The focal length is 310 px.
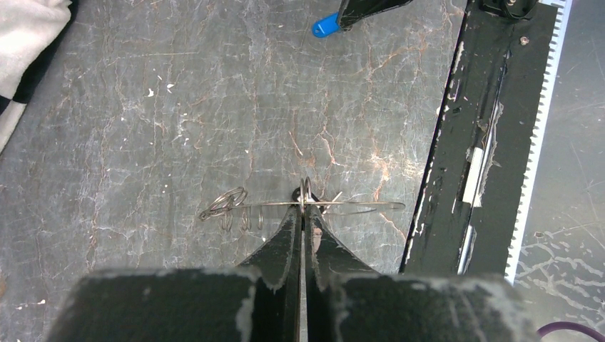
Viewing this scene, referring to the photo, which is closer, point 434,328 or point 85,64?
point 434,328

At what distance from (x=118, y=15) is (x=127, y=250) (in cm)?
29.6

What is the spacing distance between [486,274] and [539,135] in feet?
0.606

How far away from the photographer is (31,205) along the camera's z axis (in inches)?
14.03

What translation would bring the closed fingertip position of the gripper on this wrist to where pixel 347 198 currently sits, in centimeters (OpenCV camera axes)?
(5.0, 1.3, 21.7)

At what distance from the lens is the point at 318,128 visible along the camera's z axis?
1.235 feet

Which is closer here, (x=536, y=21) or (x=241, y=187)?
(x=241, y=187)

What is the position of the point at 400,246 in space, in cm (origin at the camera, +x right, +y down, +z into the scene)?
(10.9, 8.7, 35.9)

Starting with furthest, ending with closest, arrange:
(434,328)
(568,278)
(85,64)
(85,64) > (568,278) > (434,328)

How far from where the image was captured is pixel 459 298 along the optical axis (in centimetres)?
3.1

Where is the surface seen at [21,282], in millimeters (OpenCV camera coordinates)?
(-322, 125, 345)

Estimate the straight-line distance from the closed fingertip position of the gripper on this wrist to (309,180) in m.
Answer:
0.215

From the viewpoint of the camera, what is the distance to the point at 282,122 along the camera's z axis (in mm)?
377

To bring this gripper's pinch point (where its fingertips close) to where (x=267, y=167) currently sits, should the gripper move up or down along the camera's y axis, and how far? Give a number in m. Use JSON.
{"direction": "up", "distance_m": 0.024}

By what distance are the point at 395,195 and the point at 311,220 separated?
26.6 centimetres

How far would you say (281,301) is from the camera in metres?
0.044

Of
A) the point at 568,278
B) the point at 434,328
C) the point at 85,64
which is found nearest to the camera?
the point at 434,328

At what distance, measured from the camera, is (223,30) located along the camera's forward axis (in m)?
0.392

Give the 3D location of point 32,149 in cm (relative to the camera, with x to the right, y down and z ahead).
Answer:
(-32.9, -2.6, 36.5)

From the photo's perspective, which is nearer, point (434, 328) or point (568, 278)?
point (434, 328)

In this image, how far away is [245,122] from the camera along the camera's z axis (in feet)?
1.233

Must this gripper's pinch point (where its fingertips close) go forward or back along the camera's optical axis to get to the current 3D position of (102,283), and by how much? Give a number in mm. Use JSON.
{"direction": "back", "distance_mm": 117}

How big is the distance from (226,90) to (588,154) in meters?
0.454

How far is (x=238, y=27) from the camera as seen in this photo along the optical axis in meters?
0.393

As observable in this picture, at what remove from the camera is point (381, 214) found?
1.194 ft

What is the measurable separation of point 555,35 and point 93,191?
612mm

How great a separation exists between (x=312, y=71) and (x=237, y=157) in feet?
0.469
